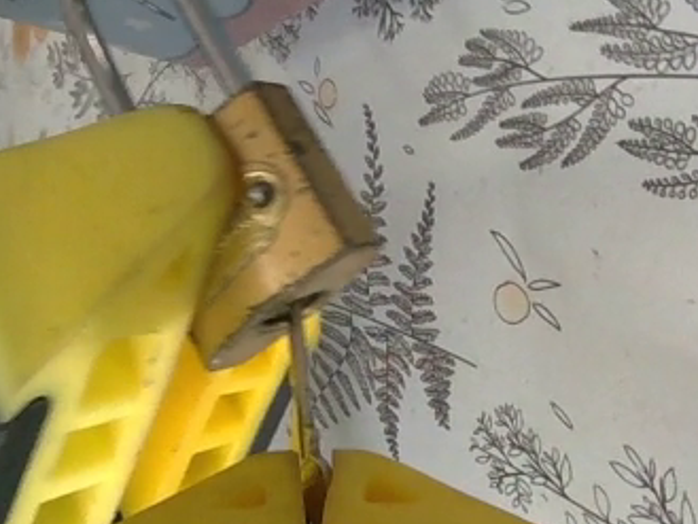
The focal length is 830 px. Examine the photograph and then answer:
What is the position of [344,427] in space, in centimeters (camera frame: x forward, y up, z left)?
(20.2, -3.9, 0.1)

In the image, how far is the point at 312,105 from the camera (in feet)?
0.672

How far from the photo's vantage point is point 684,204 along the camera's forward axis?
126 mm

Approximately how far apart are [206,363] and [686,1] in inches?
3.45

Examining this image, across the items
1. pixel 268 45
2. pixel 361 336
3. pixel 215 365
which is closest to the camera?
pixel 215 365

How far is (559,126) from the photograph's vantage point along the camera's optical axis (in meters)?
0.144

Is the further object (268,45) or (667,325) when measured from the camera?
(268,45)

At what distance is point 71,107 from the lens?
36.3 cm

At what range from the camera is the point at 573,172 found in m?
0.142

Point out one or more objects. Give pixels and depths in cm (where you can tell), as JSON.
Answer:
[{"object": "key", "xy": [304, 395]}, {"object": "small brass padlock", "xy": [283, 225], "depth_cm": 10.0}]

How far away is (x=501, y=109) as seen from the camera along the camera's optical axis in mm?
154

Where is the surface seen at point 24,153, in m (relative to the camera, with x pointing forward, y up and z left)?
(0.100, 0.013, 0.040)

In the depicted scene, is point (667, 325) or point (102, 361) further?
point (667, 325)

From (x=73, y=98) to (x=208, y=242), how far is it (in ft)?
0.943

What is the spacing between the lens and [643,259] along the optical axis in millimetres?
133

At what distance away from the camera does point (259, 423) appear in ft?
0.447

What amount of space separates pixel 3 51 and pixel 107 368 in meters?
0.420

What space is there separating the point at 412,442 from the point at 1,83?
0.387 meters
